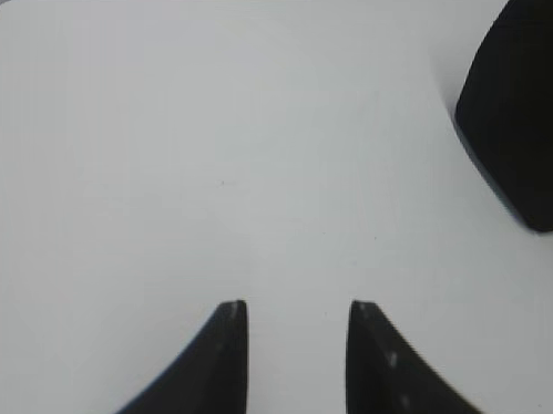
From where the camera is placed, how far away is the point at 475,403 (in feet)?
1.025

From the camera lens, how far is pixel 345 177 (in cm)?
43.9

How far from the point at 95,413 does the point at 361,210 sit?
0.740 ft

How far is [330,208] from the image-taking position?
415mm

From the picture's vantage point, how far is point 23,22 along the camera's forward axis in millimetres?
600

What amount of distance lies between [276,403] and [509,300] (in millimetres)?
169

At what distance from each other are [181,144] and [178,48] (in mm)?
155

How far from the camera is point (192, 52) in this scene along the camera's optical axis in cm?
56.4

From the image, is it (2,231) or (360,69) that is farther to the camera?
(360,69)

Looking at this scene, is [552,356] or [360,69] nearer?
[552,356]

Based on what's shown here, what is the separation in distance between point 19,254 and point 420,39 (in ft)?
1.459

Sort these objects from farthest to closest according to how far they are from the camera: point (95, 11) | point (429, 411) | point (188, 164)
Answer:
point (95, 11)
point (188, 164)
point (429, 411)

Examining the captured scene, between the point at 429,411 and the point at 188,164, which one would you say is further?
the point at 188,164

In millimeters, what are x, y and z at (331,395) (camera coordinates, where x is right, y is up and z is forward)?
(32, -109, 316)

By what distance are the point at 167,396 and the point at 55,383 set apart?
10.83 inches

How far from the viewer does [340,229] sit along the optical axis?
401 mm

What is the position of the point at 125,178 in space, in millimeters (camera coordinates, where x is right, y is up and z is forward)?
(-120, 23, 437)

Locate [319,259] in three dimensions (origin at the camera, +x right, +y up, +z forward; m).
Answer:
(0.031, -0.037, 0.382)

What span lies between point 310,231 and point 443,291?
0.333ft

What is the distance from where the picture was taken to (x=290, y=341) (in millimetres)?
339

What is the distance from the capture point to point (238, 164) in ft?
1.471

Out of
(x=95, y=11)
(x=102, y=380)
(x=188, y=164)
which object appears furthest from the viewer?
(x=95, y=11)

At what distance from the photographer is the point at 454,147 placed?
0.464m
